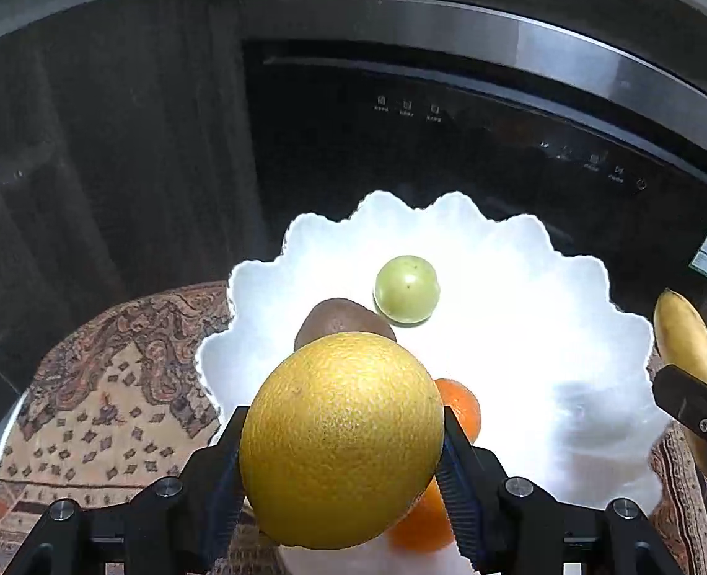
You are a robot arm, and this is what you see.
Give the 3D distance separating the white scalloped plate @ <564, 342> and the patterned cloth @ <112, 410>. Answer in meters. Answer: 0.336
distance camera the white scalloped plate @ <564, 342>
Answer in meters. Answer: 0.250
Estimate the camera's range to the point at <303, 384>. Answer in meters. Answer: 0.084
